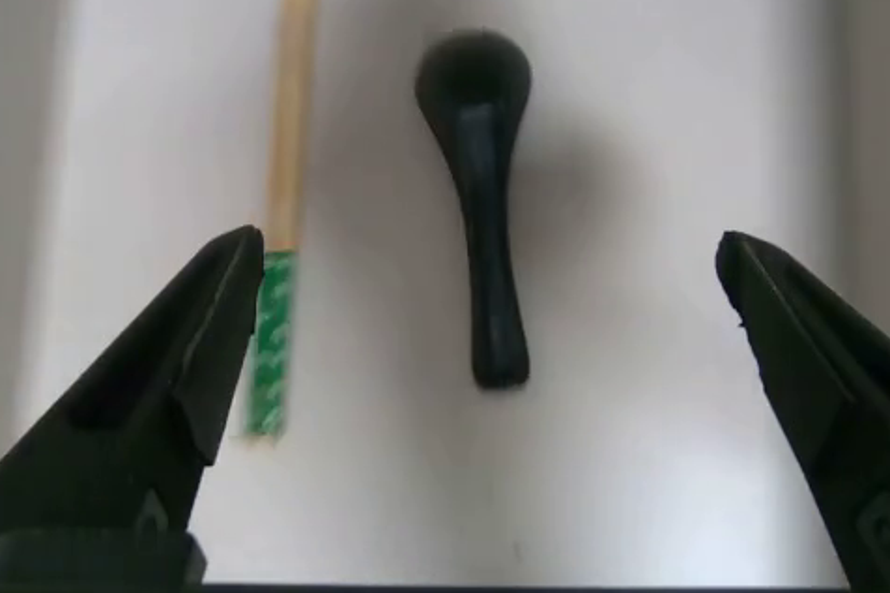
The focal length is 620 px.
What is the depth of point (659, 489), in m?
0.243
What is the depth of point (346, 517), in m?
0.249
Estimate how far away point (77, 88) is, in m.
0.266
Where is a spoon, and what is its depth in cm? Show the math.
Position in the image: (483, 225)
Endpoints: (473, 30), (473, 365)
Span in the image = 365 - 30 = 335 px
Real span: about 13.4 cm
Distance = focal length * real span / span in the image = 620 * 13.4 / 335 = 24.8 cm
